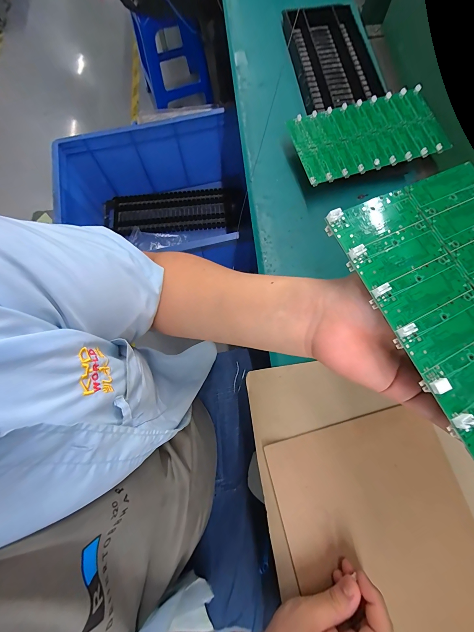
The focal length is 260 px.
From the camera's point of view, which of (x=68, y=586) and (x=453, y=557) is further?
(x=453, y=557)

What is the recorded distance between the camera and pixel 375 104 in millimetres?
452

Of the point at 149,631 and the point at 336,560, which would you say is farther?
the point at 336,560

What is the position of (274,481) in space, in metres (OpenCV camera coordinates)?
(0.048, 0.214, 0.337)

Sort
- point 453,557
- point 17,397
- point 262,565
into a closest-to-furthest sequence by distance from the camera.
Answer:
point 17,397 → point 453,557 → point 262,565

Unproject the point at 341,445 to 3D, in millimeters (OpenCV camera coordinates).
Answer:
(139, 171, 346)

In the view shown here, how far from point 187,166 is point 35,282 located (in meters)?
0.83

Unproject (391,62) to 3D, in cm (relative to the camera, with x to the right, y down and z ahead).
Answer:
(33.2, -54.5, 56.1)

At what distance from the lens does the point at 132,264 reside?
0.873ft

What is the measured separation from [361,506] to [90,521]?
0.31 m

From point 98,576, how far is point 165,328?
0.728 ft

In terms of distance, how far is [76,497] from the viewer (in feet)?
0.53

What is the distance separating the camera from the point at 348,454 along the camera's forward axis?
0.34 meters

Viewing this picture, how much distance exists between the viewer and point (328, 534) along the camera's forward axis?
321 mm

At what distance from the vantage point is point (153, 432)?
0.23 meters

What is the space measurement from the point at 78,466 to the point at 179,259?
0.745ft

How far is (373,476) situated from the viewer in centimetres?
33.4

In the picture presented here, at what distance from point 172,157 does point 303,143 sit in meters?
0.53

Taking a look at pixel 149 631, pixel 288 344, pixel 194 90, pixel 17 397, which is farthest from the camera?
pixel 194 90

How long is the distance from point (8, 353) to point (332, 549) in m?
0.39

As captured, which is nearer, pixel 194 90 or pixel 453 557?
pixel 453 557

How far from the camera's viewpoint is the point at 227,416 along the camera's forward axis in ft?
1.64

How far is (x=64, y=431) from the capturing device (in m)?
0.14
